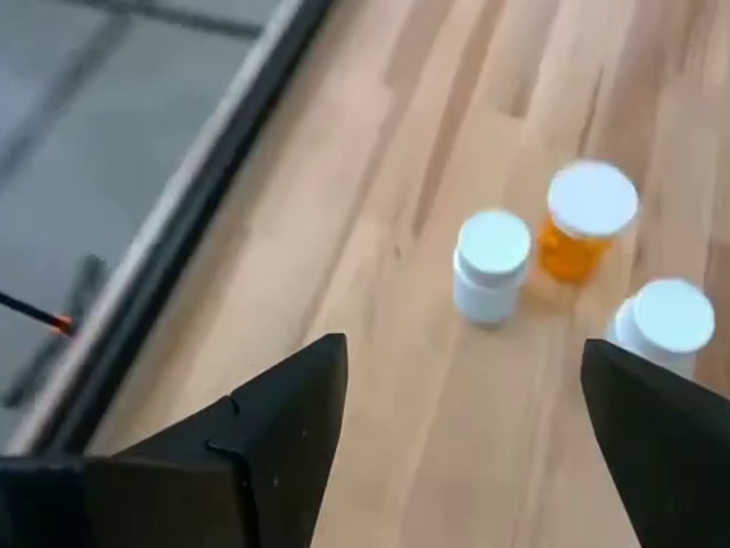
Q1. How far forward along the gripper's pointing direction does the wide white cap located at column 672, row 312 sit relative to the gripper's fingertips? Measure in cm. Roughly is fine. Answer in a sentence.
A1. The approach-axis offset between the TCP and the wide white cap located at column 672, row 312 is 11 centimeters.

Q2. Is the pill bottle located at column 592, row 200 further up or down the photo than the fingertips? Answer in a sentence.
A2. In the photo, the pill bottle located at column 592, row 200 appears further up.

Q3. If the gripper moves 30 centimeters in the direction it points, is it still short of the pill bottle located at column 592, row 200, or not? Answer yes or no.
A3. no

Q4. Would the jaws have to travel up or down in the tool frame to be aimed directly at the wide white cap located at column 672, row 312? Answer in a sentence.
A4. For pointing at the wide white cap located at column 672, row 312, the required vertical shift in the gripper frame is down.

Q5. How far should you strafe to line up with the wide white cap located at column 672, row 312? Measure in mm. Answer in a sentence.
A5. The left-right offset of the wide white cap located at column 672, row 312 with respect to the end effector is 100 millimeters right.

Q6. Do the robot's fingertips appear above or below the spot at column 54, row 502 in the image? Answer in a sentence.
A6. In the image, the robot's fingertips are above the spot at column 54, row 502.

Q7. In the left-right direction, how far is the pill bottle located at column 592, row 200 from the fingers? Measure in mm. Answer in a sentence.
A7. Measured left/right from the fingertips, the pill bottle located at column 592, row 200 sits 74 millimeters right.

